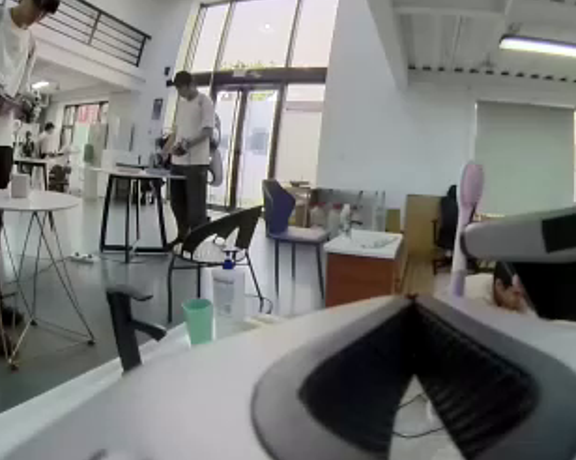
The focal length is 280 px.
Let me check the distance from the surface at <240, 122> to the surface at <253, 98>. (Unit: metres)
roughly 0.510m
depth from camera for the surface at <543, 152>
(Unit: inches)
Depth: 114.4in.
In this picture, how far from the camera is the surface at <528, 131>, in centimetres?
Close to 295.9cm.
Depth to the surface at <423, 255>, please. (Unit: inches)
149.1in, roughly.
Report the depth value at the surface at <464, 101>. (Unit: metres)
That's 3.265m.
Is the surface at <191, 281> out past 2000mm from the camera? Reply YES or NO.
YES
